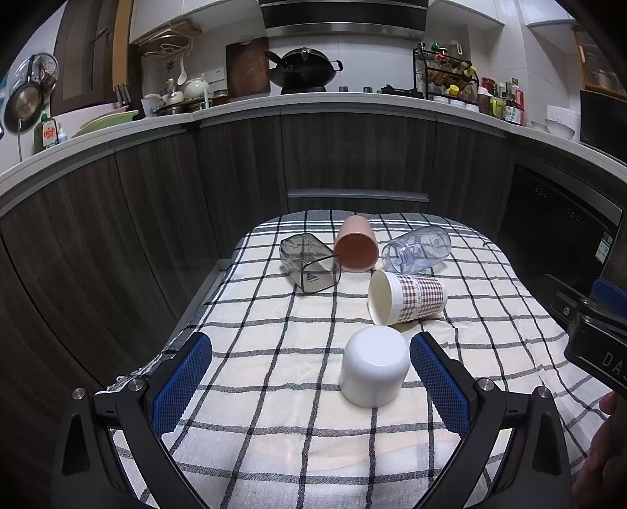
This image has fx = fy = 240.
The estimated depth of pixel [368, 309] from the camera is 12.9 inches.
The camera depth at pixel [109, 323] is 18.5 inches.
The camera is separated from pixel [468, 318] by 11.6 inches.
Comparing how far pixel [344, 376] and pixel [238, 203] are from the camera, the nearer is pixel [344, 376].
A string stretched from pixel [368, 309] to pixel [468, 318] would measure 6.2 inches.
Pixel [414, 197] is at a depth of 35.4 inches.
Between pixel [109, 323] and pixel [238, 203], the distance is 28.5 inches.
